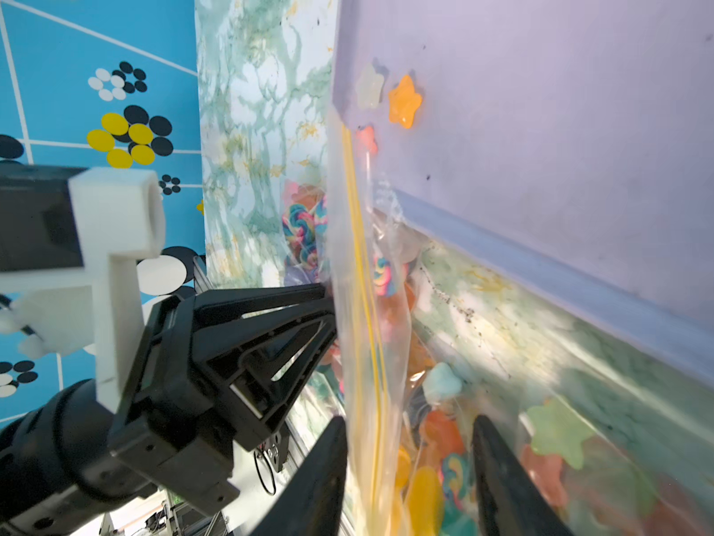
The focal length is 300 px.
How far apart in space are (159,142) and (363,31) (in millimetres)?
476

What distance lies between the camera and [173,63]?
0.489 meters

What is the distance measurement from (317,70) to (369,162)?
0.092 metres

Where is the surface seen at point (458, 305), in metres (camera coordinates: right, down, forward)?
(0.052, 0.018, 0.146)

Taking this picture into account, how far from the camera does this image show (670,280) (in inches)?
3.07

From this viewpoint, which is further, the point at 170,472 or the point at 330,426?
the point at 170,472

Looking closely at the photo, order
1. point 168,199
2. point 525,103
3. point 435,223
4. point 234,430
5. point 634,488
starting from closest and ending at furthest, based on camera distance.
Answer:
point 634,488 → point 525,103 → point 435,223 → point 234,430 → point 168,199

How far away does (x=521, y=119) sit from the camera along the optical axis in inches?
4.18

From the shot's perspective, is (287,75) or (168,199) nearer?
(287,75)

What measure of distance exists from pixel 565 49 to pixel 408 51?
0.075 metres

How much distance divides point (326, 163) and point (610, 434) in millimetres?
212

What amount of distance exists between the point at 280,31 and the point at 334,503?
296 mm

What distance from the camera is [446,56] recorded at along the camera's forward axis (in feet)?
0.420

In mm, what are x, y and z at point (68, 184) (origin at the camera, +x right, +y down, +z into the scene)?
(-96, -26, 116)

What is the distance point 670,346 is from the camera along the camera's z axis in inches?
2.93

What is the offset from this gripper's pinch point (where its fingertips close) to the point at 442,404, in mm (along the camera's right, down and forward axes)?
(27, 12, 46)

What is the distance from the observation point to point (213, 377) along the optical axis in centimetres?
15.6

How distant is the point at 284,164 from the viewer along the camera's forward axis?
10.83 inches

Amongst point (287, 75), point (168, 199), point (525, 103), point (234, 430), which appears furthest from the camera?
point (168, 199)

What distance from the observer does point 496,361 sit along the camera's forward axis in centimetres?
13.3

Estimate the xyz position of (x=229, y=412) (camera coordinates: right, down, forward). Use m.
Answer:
(-0.064, 0.069, 0.167)

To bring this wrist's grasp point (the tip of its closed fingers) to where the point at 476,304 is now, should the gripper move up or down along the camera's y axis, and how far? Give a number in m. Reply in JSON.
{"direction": "up", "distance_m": 0.032}

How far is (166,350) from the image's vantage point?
0.503 ft

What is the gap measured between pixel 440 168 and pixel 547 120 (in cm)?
4.9

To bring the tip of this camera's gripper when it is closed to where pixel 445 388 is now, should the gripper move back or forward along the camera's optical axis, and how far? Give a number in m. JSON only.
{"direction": "forward", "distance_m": 0.050}

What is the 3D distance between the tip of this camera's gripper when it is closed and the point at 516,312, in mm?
68
